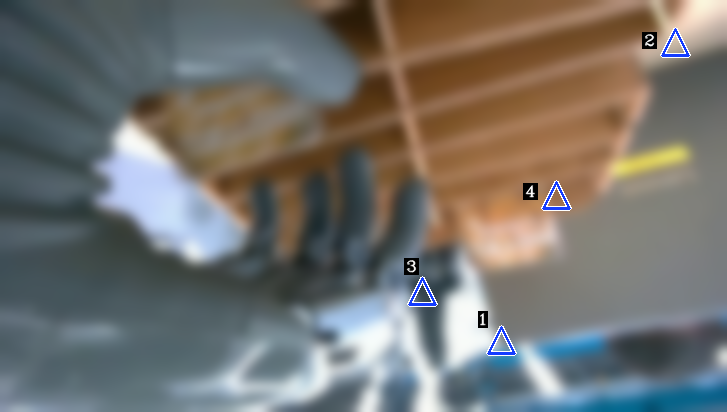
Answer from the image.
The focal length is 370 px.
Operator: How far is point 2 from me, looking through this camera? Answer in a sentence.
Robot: The distance from the camera to point 2 is 364 mm.
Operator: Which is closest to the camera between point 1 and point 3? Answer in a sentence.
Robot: When point 1 and point 3 are compared by distance to the camera, the closer is point 1.
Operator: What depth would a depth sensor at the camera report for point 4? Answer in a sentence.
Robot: The camera depth at point 4 is 246 mm.
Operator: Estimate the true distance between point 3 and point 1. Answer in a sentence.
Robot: Measured in 3D, the distance from point 3 to point 1 is 1743 mm.
